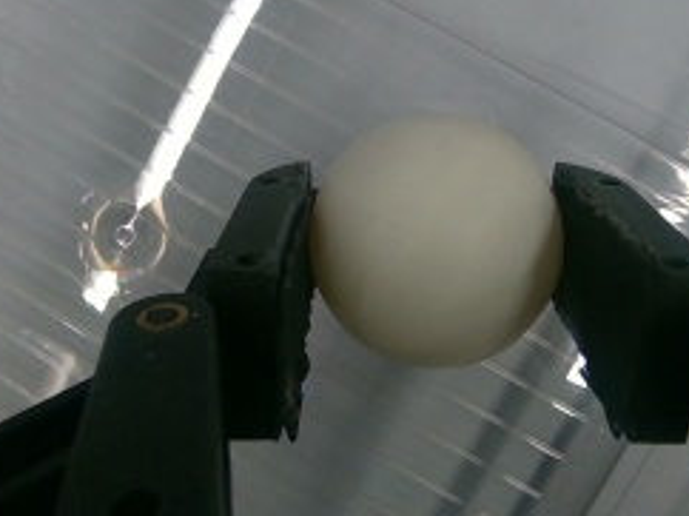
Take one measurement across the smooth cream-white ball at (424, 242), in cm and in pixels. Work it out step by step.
True span ≈ 3.2 cm
Edge pixels: (314, 242), (559, 242)
Apparent span = 559 - 314 = 245 px
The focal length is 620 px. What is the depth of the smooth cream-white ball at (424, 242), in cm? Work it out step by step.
Depth = focal length * true span / apparent span = 620 * 3.2 / 245 = 8.1 cm
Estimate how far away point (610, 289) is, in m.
0.070
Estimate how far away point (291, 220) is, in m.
0.078
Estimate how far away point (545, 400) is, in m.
0.142
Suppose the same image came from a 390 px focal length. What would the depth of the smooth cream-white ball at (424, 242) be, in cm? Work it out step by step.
Depth = focal length * true span / apparent span = 390 * 3.2 / 245 = 5.1 cm
